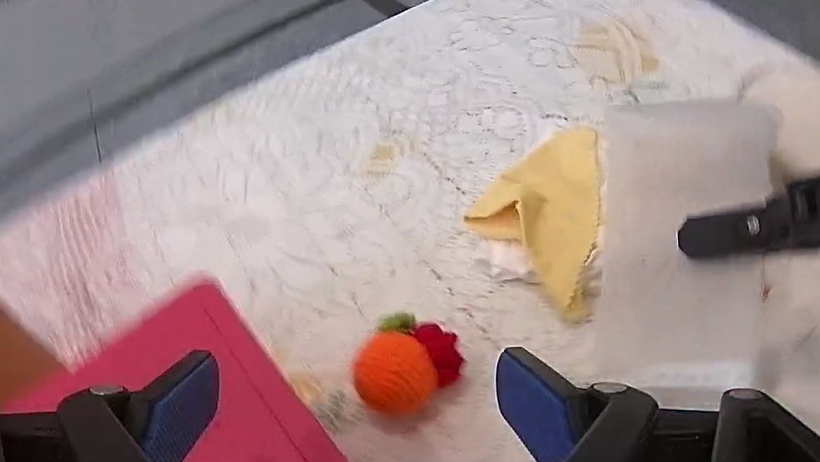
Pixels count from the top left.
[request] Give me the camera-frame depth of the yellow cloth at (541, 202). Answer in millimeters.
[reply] 342 mm
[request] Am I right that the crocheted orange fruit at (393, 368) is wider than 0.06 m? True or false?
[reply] false
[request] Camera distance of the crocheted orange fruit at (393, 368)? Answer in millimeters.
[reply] 284 mm
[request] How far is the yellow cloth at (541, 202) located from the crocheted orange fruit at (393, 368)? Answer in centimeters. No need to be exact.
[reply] 13 cm
